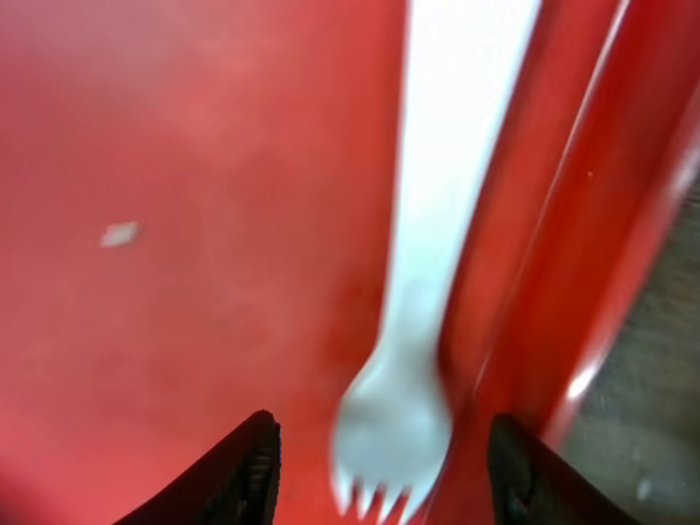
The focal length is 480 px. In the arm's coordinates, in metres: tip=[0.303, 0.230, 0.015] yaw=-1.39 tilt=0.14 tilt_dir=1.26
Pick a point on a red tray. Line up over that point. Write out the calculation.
Red tray: pixel (190, 117)
Where the gripper would land: (385, 413)
Error right in the image ≈ -0.041 m
Error up in the image ≈ 0.059 m
Image right, in the arm's axes = (cos(yaw), sin(yaw)) = (cos(-1.39), sin(-1.39)) = (0.180, -0.984)
Image up, in the arm's axes = (-sin(yaw), cos(yaw)) = (0.984, 0.180)
Move = error right · image right + error up · image up = -0.041 · (0.180, -0.984) + 0.059 · (0.984, 0.180) = (0.051, 0.051) m
New position = tip + move = (0.303, 0.230) + (0.051, 0.051) = (0.354, 0.281) m
Distance to move = √(0.051² + 0.051²) = 0.072 m
Lined up before moving (within 0.02 m)? 0.072 ≥ 0.02, so no
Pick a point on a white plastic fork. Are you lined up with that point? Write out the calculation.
White plastic fork: pixel (465, 34)
Where the gripper would land: (385, 413)
Error right in the image ≈ 0.012 m
Error up in the image ≈ 0.073 m
Image right, in the arm's axes = (cos(yaw), sin(yaw)) = (cos(-1.39), sin(-1.39)) = (0.180, -0.984)
Image up, in the arm's axes = (-sin(yaw), cos(yaw)) = (0.984, 0.180)
Move = error right · image right + error up · image up = 0.012 · (0.180, -0.984) + 0.073 · (0.984, 0.180) = (0.074, 0.001) m
New position = tip + move = (0.303, 0.230) + (0.074, 0.001) = (0.377, 0.231) m
Distance to move = √(0.074² + 0.001²) = 0.074 m
Lined up (within 0.02 m)? 0.074 ≥ 0.02, so no
